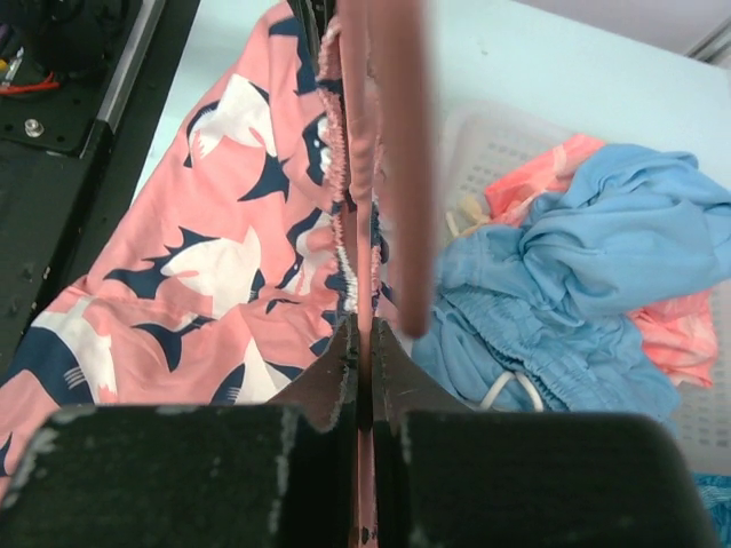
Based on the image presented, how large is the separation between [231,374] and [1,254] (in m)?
0.22

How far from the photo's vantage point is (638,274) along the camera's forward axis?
1.027 feet

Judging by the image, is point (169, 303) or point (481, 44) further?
point (481, 44)

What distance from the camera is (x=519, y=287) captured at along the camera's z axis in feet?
1.17

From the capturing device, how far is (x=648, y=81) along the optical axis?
593 millimetres

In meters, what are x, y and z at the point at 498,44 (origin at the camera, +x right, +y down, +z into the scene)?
(0.165, -0.287, 0.554)

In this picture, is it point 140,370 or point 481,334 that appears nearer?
point 140,370

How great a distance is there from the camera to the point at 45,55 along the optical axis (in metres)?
0.38

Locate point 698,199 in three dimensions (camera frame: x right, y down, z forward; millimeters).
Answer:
(254, -57, 336)

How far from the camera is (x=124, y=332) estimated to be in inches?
12.39

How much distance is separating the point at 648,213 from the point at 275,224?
27.4cm

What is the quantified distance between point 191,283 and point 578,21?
2.167 feet

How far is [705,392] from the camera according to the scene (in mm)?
409

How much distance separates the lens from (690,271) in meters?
0.32

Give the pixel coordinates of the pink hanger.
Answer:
[363,229]

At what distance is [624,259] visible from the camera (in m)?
0.31

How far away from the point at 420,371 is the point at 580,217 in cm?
27.4
